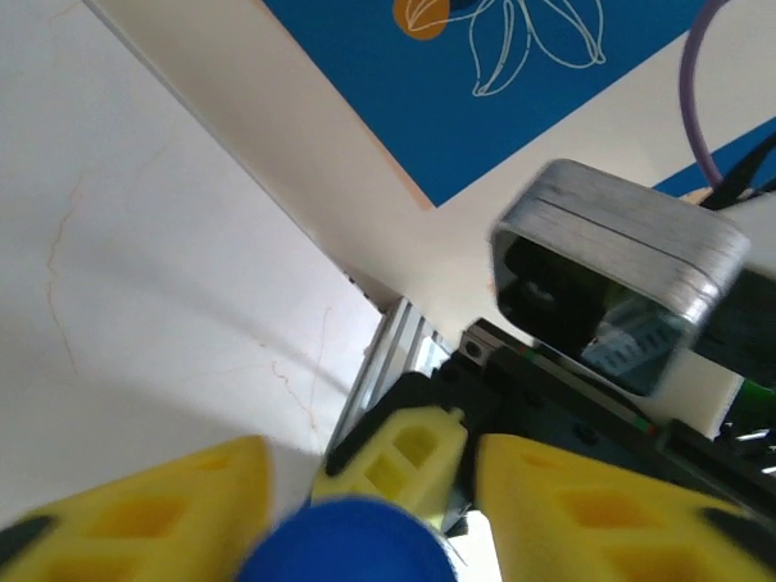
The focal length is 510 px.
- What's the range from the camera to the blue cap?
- Around 6 cm
